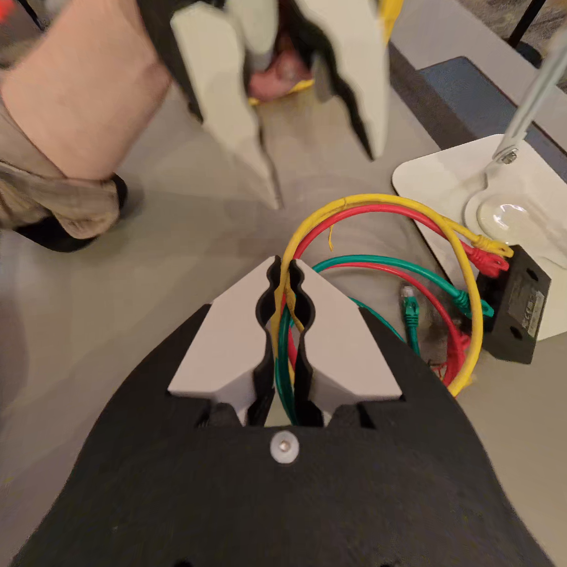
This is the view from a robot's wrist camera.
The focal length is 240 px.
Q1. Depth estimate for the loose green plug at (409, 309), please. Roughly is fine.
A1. 0.22 meters

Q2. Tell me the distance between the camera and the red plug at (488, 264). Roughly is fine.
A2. 0.19 meters

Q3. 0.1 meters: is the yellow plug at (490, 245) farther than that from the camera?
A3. yep

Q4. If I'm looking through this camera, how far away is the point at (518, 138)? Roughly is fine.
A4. 0.24 meters

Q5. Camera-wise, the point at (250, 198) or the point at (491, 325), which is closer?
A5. the point at (491, 325)

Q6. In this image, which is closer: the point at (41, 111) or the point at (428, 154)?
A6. the point at (41, 111)

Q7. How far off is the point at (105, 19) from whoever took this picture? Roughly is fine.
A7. 0.16 meters

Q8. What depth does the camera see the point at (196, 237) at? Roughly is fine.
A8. 0.29 meters

